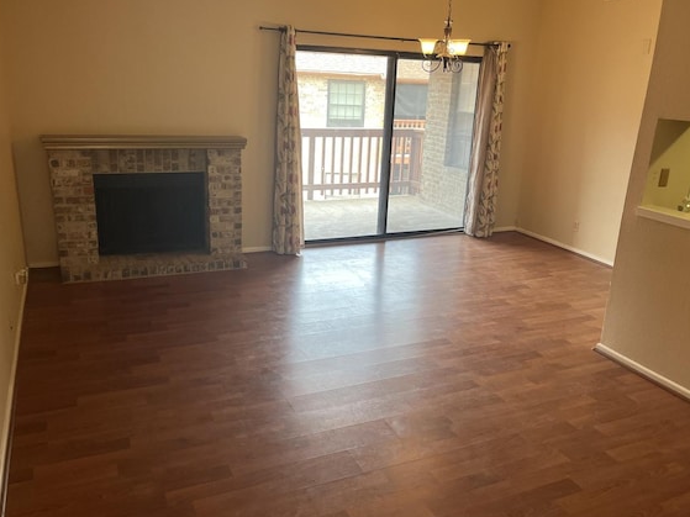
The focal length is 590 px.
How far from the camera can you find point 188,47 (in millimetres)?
5175

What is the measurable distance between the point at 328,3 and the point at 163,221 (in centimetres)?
256

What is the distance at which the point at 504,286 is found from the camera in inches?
207

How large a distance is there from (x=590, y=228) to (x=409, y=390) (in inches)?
147

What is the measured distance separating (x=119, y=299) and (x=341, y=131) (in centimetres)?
315

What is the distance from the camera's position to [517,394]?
347 centimetres

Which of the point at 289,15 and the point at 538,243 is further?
the point at 538,243

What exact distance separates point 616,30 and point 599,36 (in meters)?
0.22

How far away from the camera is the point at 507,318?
4560 millimetres

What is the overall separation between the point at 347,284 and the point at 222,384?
1916 millimetres

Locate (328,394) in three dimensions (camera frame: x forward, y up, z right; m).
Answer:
(3.40, -0.78, -0.09)

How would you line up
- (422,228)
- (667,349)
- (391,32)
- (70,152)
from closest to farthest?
(667,349) < (70,152) < (391,32) < (422,228)

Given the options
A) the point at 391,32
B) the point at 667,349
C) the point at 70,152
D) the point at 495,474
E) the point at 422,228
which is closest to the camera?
the point at 495,474

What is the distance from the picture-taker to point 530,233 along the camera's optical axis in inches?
278

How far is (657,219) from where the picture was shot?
358 centimetres

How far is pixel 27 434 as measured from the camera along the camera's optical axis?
291 cm

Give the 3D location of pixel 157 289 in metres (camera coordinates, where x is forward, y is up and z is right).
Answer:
(4.89, -0.25, -1.54)

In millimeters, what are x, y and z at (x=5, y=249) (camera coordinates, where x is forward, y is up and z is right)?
(3699, 54, -2094)

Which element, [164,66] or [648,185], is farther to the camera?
[164,66]

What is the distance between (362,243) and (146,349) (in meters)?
3.04

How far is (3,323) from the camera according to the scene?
10.5 ft

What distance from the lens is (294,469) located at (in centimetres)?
274

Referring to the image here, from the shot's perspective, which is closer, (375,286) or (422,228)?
(375,286)
